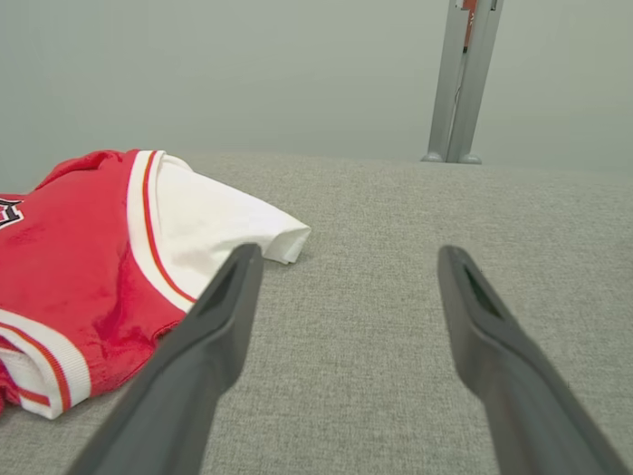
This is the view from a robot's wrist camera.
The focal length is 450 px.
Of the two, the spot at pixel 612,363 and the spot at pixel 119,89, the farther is the spot at pixel 119,89.
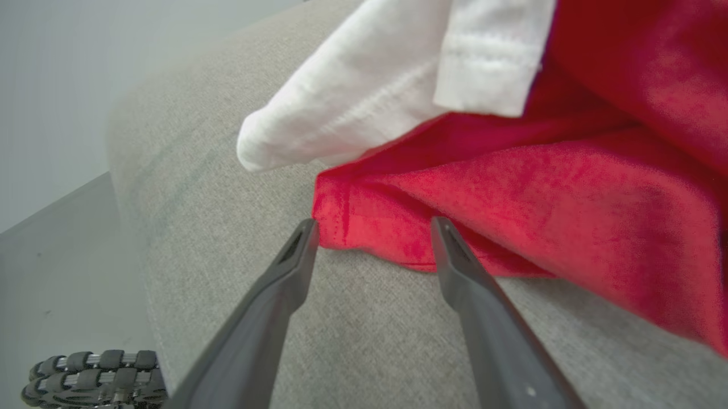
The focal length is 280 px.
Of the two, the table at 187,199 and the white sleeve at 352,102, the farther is the table.
